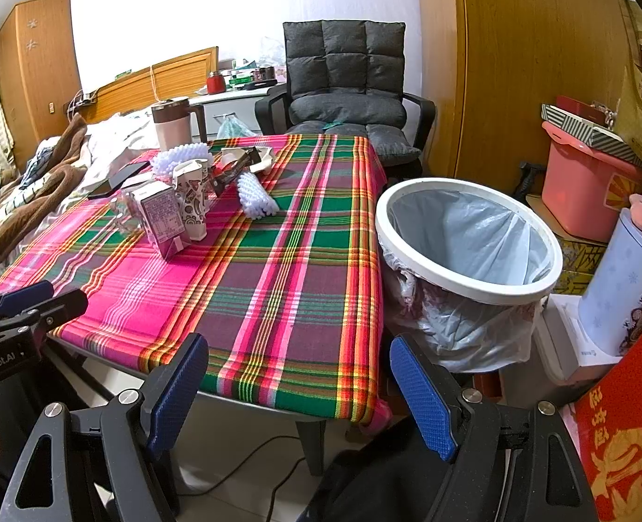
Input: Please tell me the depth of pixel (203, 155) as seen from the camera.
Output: Estimated at 34.8 centimeters.
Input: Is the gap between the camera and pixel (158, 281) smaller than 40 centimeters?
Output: Yes.
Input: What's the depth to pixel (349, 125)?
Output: Estimated at 82.9 centimeters.
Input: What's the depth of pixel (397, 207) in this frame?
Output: That's 36.6 centimeters.
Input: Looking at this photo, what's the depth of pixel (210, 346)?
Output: Depth: 19.1 centimeters.
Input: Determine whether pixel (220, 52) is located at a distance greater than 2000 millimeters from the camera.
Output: No.
